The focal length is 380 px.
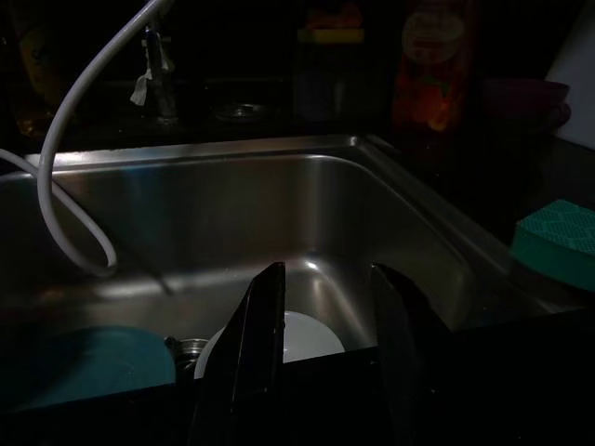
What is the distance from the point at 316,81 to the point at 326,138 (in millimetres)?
77

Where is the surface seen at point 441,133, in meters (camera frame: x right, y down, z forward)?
(0.177, -0.102, 0.476)

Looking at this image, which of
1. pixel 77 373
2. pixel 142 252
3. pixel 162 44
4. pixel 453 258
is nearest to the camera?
pixel 453 258

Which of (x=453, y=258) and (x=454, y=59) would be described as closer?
(x=453, y=258)

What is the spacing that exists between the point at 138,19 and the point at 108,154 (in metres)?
0.172

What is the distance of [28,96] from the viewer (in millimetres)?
436

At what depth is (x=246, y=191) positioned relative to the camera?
502 millimetres

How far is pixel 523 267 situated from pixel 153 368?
36.2 centimetres

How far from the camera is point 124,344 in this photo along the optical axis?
43.4 centimetres

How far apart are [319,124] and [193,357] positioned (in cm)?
33.3

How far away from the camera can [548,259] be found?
0.229 metres

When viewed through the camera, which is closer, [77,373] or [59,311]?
[77,373]

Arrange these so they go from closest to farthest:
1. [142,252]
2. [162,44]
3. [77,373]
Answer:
[77,373] → [162,44] → [142,252]

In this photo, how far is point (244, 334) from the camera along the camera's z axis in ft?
0.256

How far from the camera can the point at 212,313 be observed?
48.6 centimetres

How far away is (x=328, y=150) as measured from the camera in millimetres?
507

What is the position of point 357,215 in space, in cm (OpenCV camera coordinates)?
(7.3, 0.0, 47.7)

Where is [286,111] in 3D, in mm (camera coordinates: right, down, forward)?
(-18, -151, 556)

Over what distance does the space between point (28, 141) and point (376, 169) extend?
1.352ft

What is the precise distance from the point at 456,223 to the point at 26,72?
47.5 cm

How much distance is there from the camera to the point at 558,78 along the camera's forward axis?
0.477 m

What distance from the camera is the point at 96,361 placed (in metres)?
0.418
